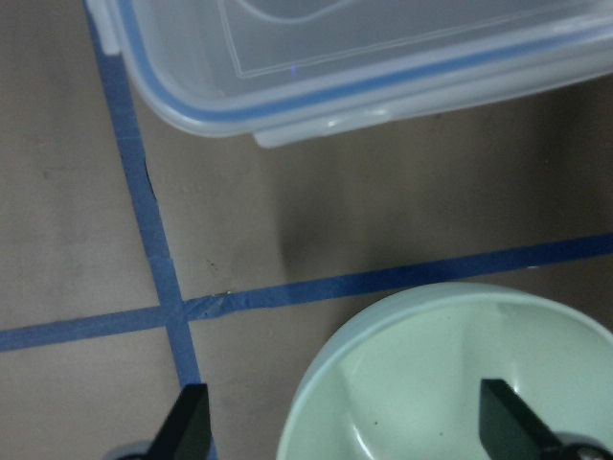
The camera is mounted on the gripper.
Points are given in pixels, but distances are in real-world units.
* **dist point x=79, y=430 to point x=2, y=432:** 36 mm
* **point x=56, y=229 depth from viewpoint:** 187 mm
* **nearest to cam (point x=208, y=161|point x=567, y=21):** point x=567, y=21
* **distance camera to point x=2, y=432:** 209 mm
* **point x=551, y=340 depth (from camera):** 172 mm
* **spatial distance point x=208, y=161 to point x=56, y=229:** 71 mm
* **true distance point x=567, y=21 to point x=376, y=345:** 143 mm
